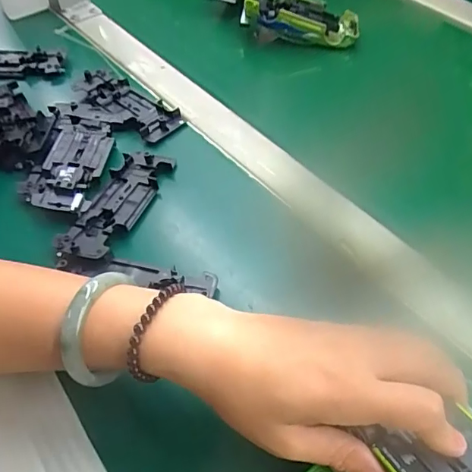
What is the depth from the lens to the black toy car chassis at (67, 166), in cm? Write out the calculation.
Opposite edges: (87, 118), (49, 210)
True size across the view ≈ 8.8 cm
Size in the image = sqrt((87 - 49)^2 + (210 - 118)^2) = 100 px
Focal length ≈ 470 px
Distance = focal length * true size / size in the image = 470 * 8.8 / 100 = 41.4 cm
